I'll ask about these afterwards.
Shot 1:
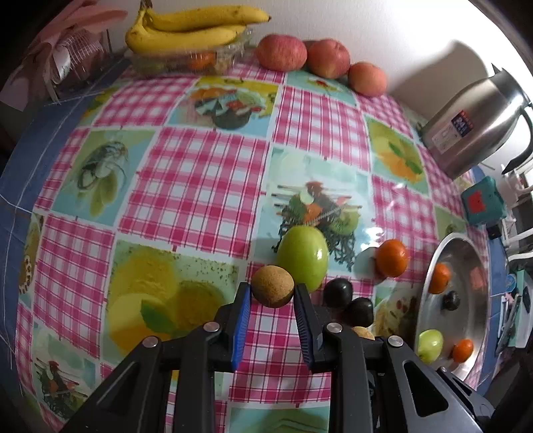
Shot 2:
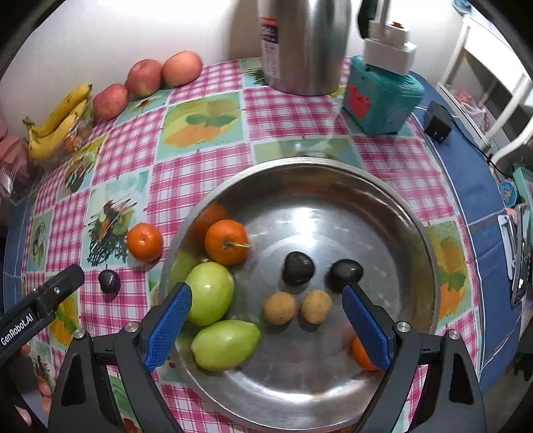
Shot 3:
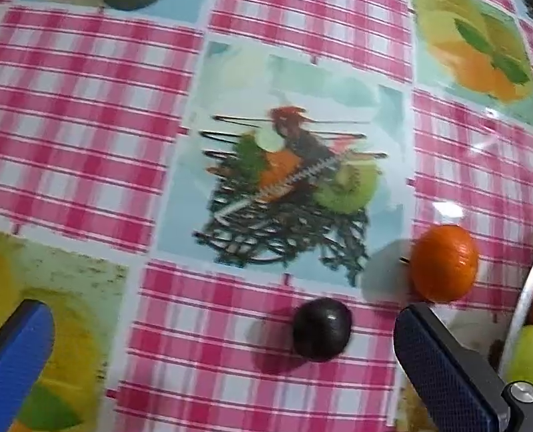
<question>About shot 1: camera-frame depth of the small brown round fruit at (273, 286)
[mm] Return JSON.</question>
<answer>{"answer_mm": 116}</answer>
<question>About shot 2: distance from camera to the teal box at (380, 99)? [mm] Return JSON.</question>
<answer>{"answer_mm": 160}</answer>
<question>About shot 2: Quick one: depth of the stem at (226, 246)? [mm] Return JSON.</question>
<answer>{"answer_mm": 148}</answer>
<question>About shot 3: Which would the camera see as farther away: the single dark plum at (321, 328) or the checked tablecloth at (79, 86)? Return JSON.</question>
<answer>{"answer": "checked tablecloth"}</answer>
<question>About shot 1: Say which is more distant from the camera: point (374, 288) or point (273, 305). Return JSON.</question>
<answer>{"answer": "point (374, 288)"}</answer>
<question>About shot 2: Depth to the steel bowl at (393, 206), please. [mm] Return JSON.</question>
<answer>{"answer_mm": 154}</answer>
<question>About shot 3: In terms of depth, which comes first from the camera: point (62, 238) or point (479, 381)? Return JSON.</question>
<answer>{"answer": "point (479, 381)"}</answer>
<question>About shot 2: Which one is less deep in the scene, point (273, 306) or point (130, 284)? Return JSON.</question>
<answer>{"answer": "point (273, 306)"}</answer>
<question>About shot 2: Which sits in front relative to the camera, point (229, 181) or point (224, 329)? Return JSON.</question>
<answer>{"answer": "point (224, 329)"}</answer>
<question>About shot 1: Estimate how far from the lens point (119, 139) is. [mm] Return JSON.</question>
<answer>{"answer_mm": 168}</answer>
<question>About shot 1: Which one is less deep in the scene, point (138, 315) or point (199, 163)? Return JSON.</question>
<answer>{"answer": "point (138, 315)"}</answer>
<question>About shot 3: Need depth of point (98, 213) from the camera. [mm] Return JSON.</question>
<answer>{"answer_mm": 169}</answer>
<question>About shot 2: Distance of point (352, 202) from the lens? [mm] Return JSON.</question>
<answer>{"answer_mm": 175}</answer>
